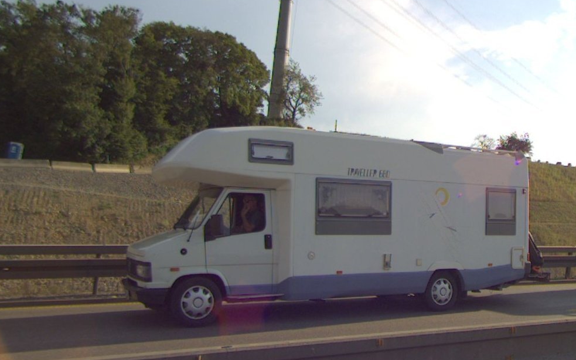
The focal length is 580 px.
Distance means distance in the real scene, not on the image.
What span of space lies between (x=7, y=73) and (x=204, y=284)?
8878cm

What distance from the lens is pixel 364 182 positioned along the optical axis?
9.09 meters

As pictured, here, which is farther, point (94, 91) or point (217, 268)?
point (94, 91)

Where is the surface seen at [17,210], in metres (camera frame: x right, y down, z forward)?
(-25.33, 2.99, 60.77)

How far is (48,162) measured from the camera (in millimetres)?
68975

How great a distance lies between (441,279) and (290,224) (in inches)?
117

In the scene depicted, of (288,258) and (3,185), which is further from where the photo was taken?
(3,185)

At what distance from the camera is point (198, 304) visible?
8.23m

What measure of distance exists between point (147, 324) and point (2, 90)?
8560cm

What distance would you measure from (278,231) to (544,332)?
13.6 ft

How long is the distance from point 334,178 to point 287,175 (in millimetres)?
753

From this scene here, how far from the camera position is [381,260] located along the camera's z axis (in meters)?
9.06

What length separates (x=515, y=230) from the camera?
33.3ft

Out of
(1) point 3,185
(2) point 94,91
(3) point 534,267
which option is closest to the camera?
(3) point 534,267

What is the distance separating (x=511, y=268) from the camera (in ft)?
32.8

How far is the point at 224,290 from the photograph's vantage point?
27.3ft

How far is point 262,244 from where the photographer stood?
8.55 meters

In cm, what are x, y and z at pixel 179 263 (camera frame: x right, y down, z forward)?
(-143, 110, 813)

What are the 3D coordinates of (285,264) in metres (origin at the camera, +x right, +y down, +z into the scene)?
(-0.02, 1.18, 8.46)

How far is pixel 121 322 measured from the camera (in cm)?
797

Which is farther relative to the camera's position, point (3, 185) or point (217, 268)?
point (3, 185)

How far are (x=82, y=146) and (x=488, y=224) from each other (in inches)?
3111

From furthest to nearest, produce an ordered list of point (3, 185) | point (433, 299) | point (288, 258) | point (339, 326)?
point (3, 185)
point (433, 299)
point (288, 258)
point (339, 326)
